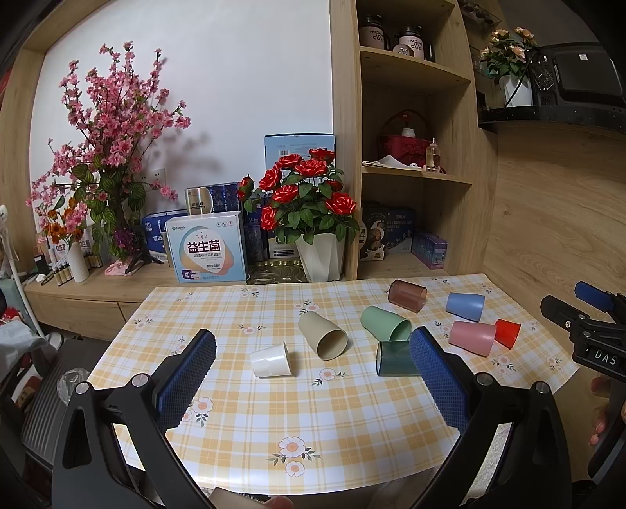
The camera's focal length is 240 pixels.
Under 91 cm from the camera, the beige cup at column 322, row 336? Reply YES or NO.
YES.
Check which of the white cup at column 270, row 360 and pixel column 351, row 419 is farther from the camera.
white cup at column 270, row 360
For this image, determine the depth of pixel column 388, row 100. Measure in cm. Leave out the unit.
83.1
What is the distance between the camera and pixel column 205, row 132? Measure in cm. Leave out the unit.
86.9
